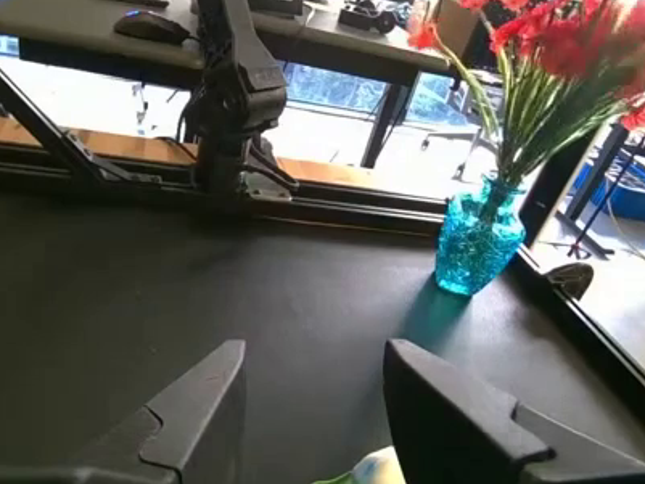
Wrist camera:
**Question:** Does the white bloom lie closer than 12 centimeters to the tips of the claw?
**Answer:** no

